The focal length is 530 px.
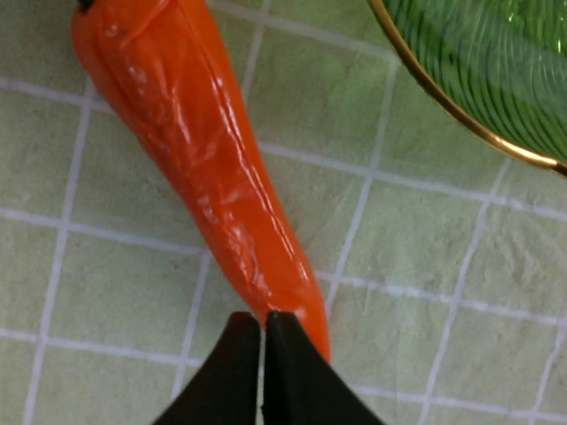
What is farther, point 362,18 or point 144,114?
point 362,18

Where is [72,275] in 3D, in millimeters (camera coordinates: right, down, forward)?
(-70, 21, 174)

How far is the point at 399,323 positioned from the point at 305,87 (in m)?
0.094

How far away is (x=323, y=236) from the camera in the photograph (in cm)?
19.0

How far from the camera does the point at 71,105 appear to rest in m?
0.166

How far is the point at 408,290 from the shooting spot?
0.660 ft

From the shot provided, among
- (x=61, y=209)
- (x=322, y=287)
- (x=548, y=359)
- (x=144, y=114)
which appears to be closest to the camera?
(x=144, y=114)

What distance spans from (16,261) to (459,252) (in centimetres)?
15.6

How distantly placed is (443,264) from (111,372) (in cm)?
12.6

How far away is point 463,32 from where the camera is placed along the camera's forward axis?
0.600 feet

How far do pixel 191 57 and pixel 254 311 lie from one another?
3.25 inches

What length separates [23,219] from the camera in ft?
0.552

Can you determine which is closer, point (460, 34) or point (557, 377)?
point (460, 34)

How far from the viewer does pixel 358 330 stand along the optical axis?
0.655 ft

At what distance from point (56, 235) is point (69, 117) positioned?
0.039 meters

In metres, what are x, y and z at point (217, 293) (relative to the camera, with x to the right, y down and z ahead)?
(-0.023, 0.028, 0.186)

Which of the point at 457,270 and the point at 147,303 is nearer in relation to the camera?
the point at 147,303

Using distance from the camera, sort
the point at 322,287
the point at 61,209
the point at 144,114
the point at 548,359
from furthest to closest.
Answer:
the point at 548,359, the point at 322,287, the point at 61,209, the point at 144,114

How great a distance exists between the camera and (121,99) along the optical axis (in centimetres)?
15.1

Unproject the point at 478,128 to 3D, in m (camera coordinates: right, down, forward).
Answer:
(0.056, -0.024, 0.159)

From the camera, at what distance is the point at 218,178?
15.8 cm

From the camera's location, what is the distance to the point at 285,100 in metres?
0.179

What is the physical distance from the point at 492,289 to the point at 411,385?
1.89 inches
